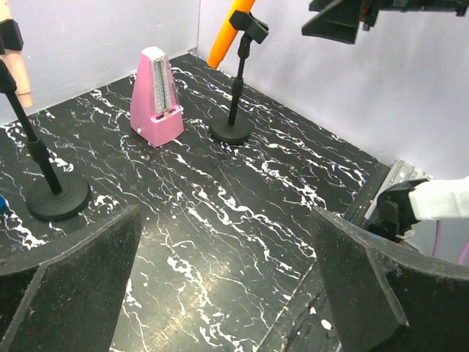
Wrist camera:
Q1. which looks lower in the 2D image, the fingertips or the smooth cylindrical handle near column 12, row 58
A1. The fingertips.

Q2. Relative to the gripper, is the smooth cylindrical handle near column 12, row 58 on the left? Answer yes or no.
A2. Yes

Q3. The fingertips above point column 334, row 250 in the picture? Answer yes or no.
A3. Yes.

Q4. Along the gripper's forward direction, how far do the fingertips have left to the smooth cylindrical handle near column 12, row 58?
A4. About 10.7 inches.

